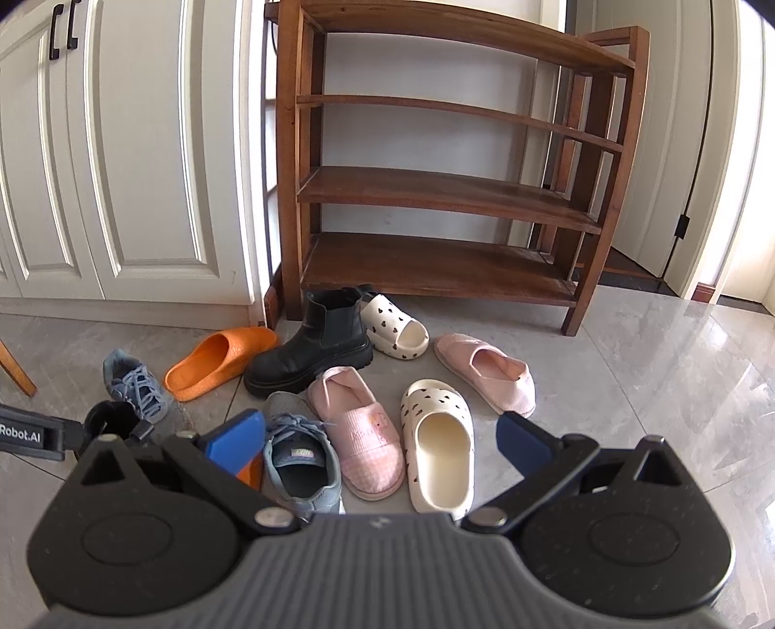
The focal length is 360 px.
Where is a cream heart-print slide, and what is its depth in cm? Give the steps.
Location: (441, 445)
Opposite edges: (404, 453), (474, 446)
Size in pixels = sqrt((474 - 404)^2 + (453 - 446)^2) = 70 px
Actual size: about 10.1 cm
Distance from the camera = focal length * actual size / size in pixels = 360 * 10.1 / 70 = 51.9 cm
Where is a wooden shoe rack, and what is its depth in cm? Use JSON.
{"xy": [436, 194], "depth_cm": 68.0}
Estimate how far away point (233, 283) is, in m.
0.641
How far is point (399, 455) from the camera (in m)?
0.494
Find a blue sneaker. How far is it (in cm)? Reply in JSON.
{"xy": [301, 455], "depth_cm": 41.7}
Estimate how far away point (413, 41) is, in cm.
67.9
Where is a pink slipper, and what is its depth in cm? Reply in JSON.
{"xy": [361, 431], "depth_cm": 48.4}
